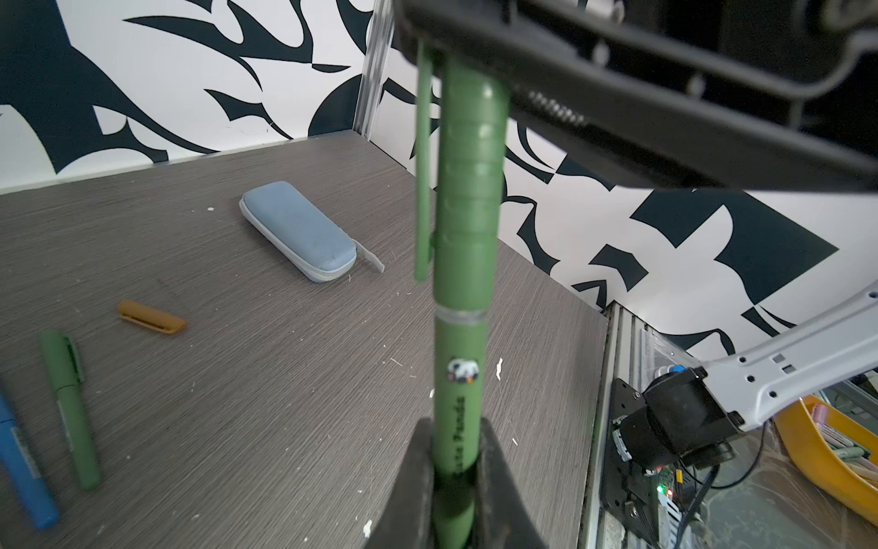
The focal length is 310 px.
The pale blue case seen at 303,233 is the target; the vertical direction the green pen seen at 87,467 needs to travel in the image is up.
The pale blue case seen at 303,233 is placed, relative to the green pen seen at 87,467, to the right in this shot.
